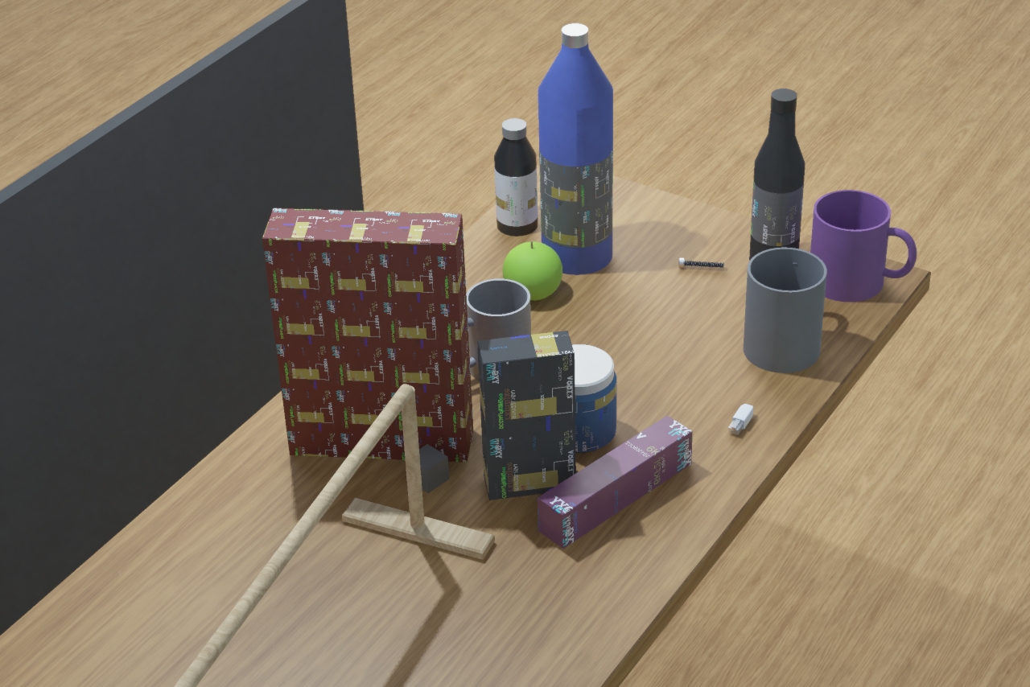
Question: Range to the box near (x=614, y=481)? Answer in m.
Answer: 1.99

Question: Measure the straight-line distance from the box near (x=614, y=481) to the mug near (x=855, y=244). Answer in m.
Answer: 0.48

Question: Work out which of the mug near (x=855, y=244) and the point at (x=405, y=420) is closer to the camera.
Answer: point at (x=405, y=420)

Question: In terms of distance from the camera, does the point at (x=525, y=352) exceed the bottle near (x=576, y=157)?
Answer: no

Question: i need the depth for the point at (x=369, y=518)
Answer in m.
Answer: 2.01

